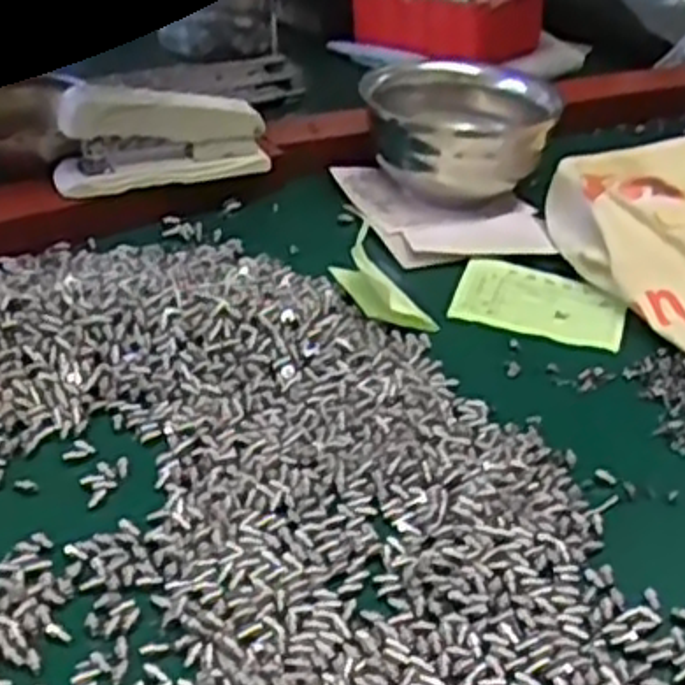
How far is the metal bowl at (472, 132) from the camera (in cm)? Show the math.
Edge pixels: (363, 100), (562, 100)
Real span ≈ 13.1 cm
Span in pixels = 562 - 363 = 199 px
Focal length ≈ 990 px
Depth = focal length * real span / span in pixels = 990 * 13.1 / 199 = 65.2 cm
